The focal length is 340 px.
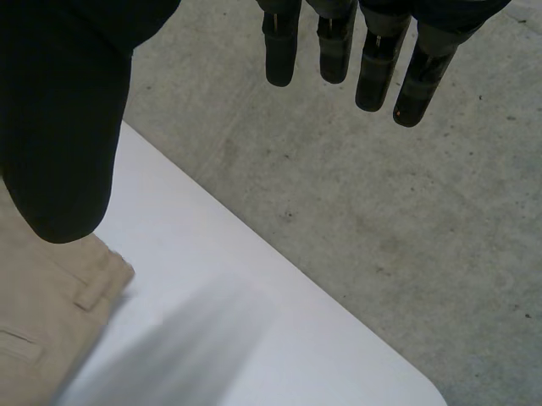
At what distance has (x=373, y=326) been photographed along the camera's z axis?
2.148ft

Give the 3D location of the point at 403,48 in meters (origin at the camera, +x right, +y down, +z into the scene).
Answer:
(0.234, -0.262, 0.571)

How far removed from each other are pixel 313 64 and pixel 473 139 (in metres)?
0.31

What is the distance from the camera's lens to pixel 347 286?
66.1 cm

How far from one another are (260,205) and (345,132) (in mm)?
224

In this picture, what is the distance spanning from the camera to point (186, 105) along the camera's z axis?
714 millimetres

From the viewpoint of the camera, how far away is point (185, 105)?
0.71m

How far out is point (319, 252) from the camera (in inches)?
26.32

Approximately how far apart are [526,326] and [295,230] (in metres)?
0.43

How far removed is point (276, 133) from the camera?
66.2 centimetres

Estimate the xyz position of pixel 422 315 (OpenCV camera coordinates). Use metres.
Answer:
(0.290, 0.218, 0.623)

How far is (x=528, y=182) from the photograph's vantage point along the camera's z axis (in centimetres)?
53.9

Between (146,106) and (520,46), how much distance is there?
2.315 ft

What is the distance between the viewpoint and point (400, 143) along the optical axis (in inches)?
23.32

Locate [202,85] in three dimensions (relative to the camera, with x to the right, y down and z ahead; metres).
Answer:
(-0.136, -0.241, 0.696)

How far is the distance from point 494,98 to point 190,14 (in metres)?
0.59

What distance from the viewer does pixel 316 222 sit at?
66.2 cm

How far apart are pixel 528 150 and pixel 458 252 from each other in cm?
19.9
